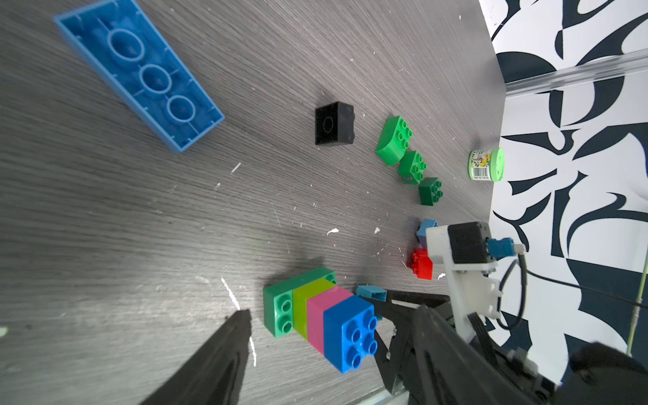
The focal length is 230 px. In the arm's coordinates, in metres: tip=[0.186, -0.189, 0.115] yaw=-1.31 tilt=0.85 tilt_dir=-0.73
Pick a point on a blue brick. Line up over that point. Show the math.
Blue brick: pixel (109, 30)
Going straight down, the gripper lands at: (236, 263)
Offset right in the image ~ -0.064 m
Offset up in the image ~ 0.122 m
Image right, in the arm's axes = (cos(yaw), sin(yaw)) = (cos(-1.31), sin(-1.31)) = (0.258, -0.966)
Image up, in the arm's axes = (-sin(yaw), cos(yaw)) = (0.966, 0.258)
Move = offset right * image right + offset up * image up = -0.064 * (0.258, -0.966) + 0.122 * (0.966, 0.258) = (0.101, 0.093) m
Target = tip + move = (0.186, -0.189) + (0.101, 0.093) = (0.287, -0.096) m
Distance to move = sqrt(0.101**2 + 0.093**2) = 0.137 m
Lined up already (within 0.02 m)? 0.137 >= 0.02, so no
